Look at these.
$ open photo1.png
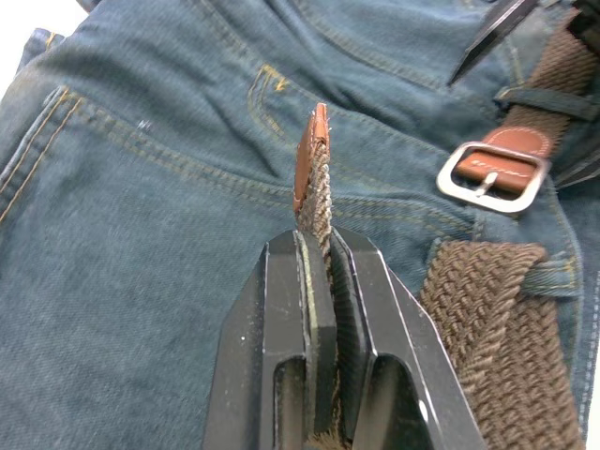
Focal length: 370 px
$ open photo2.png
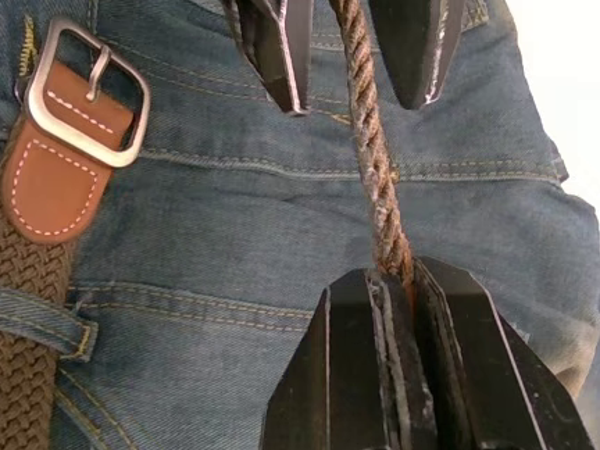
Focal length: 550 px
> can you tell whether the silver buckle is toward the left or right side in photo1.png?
right
